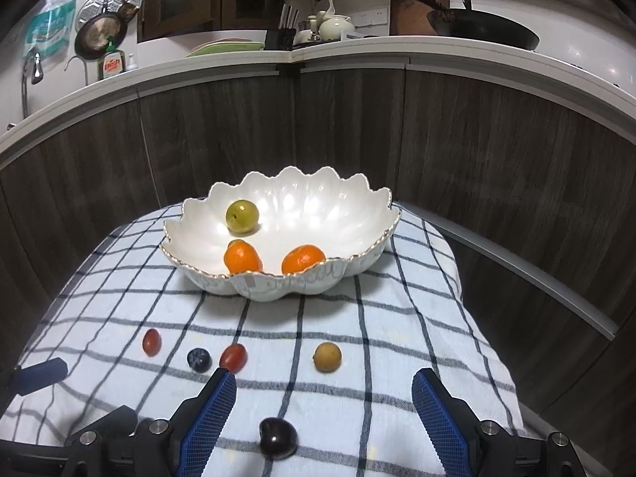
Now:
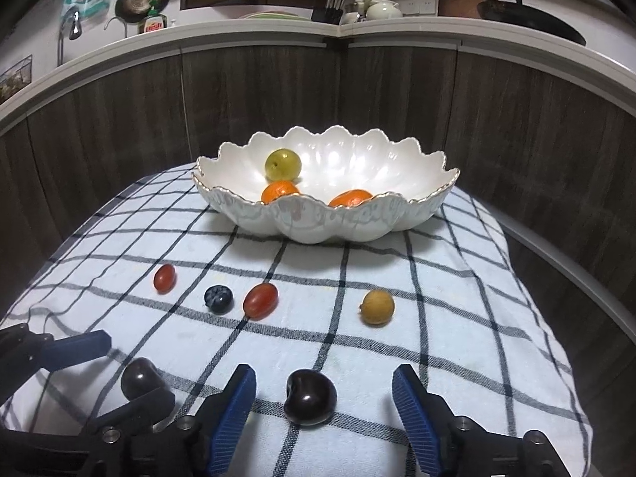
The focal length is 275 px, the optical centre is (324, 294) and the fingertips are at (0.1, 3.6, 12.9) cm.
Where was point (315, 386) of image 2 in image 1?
[279, 430]
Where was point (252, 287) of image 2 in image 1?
[225, 348]
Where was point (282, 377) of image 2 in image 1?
[256, 422]
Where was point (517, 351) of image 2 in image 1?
[454, 380]
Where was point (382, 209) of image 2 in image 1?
[325, 271]
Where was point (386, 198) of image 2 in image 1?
[326, 264]
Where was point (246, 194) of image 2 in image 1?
[211, 255]
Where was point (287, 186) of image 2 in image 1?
[244, 247]
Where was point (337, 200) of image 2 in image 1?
[289, 258]
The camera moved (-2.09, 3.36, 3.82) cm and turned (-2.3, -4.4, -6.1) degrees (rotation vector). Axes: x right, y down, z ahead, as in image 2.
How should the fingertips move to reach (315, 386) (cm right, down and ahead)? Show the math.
In image 1: (279, 430)
Lens distortion: too large to triangulate
Depth by eye ~ 12.4 cm
Right of the camera ~ -0.4 cm
Down from the camera ~ 4.3 cm
Offset = (right, down, depth) - fingertips = (-0.4, 4.3, 12.4) - (0.1, 3.6, 12.9) = (-0.5, 0.7, -0.5) cm
Between the fingers? yes
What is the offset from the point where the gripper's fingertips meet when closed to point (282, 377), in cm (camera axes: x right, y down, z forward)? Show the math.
In image 1: (256, 422)
Lens distortion: too large to triangulate
Depth by eye ~ 15.0 cm
Right of the camera ~ -2.3 cm
Down from the camera ~ 4.7 cm
Offset = (right, down, depth) - fingertips = (-2.3, 4.7, 15.0) - (0.1, 3.6, 12.9) = (-2.4, 1.1, 2.1) cm
Between the fingers? no
